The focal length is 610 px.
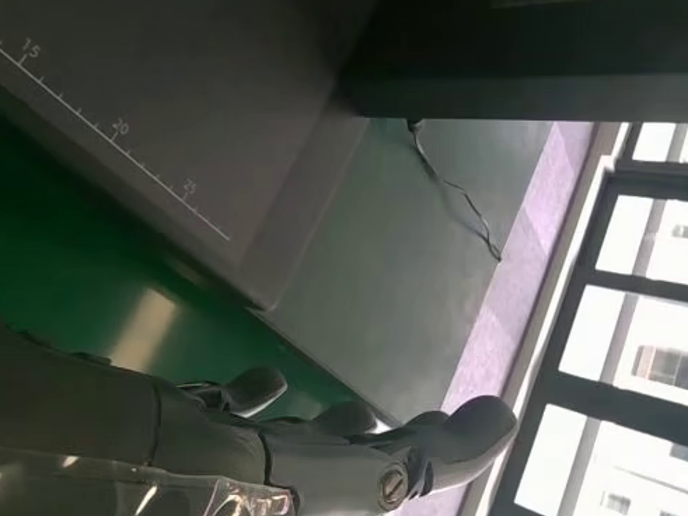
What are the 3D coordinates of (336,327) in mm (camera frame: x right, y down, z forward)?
(-6, 56, 486)

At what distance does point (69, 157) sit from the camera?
26.7 cm

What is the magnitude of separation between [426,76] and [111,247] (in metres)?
0.212

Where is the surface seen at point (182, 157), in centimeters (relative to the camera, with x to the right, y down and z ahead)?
(-8.2, -5.1, 30.7)

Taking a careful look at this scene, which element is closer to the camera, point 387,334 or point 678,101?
point 678,101

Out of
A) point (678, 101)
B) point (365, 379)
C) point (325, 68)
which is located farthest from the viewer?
point (365, 379)

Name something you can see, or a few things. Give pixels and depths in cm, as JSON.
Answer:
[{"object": "platform", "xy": [180, 101], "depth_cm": 30.1}]

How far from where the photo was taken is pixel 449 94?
13.66 inches

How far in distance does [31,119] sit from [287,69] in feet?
0.493

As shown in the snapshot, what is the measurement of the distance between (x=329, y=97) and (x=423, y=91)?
0.207ft

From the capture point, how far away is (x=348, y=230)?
476mm

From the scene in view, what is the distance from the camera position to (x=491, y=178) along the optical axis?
2.148 ft

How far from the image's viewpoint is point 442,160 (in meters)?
0.570

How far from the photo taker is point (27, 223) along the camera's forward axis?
12.71 inches

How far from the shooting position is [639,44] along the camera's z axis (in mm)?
281

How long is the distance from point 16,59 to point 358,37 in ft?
0.720

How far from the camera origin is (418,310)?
581 mm
